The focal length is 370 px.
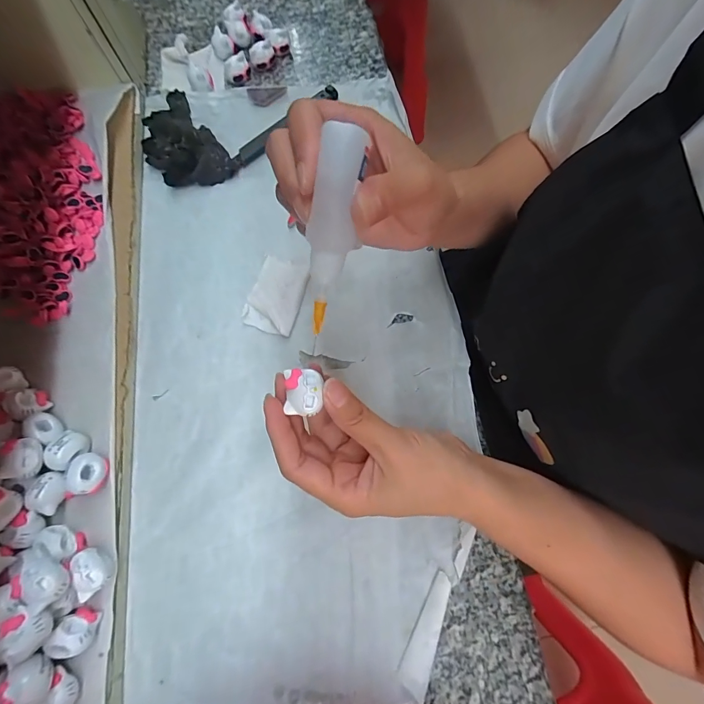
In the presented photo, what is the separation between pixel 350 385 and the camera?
0.283 m

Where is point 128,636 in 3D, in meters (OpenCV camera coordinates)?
(-0.145, 0.185, 0.242)

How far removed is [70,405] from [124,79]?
0.305 metres

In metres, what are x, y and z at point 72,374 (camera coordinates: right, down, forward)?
(-0.211, 0.017, 0.282)

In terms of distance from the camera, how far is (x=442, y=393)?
0.931 ft

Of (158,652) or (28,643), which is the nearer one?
(28,643)

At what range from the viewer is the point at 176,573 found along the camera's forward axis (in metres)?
0.251

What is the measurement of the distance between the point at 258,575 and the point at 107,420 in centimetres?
15.2

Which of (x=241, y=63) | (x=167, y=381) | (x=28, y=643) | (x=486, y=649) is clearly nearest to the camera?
(x=28, y=643)

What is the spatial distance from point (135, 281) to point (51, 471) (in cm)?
15.1

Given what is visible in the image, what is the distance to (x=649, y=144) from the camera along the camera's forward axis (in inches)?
7.21

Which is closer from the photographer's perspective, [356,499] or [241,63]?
[356,499]

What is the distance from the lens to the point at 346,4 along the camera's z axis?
434 millimetres

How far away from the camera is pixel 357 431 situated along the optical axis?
198 millimetres

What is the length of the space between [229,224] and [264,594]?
291mm

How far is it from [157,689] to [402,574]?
16.6cm

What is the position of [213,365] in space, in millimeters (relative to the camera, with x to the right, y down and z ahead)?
(-108, 11, 294)

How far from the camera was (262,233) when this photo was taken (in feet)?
1.076

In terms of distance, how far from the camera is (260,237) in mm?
327

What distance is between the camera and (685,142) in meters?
0.171

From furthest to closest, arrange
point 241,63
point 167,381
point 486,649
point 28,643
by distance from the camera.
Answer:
1. point 241,63
2. point 167,381
3. point 486,649
4. point 28,643

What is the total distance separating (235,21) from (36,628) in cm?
52.8
